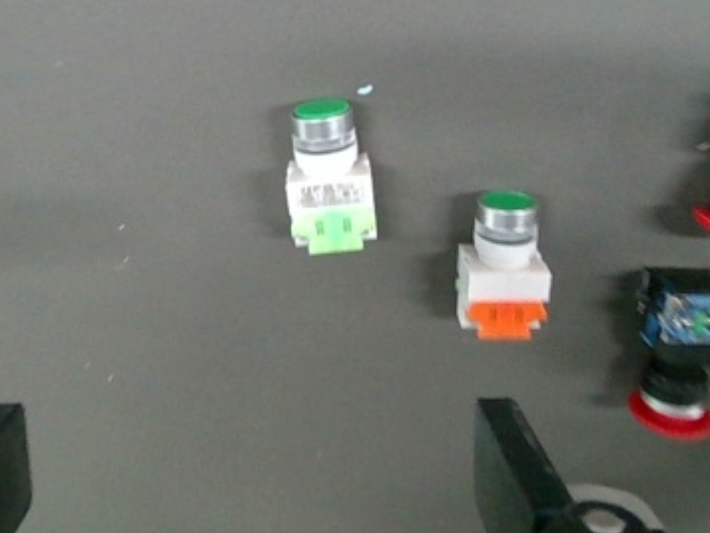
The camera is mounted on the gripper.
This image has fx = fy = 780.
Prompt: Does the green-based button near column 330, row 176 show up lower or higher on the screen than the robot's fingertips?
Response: The green-based button near column 330, row 176 is higher in the picture.

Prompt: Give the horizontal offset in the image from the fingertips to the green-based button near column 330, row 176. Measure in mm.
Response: Just about 21 millimetres right.

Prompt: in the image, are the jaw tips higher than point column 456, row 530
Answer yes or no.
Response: Yes.

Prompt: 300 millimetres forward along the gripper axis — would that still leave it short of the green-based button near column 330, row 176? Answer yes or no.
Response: no

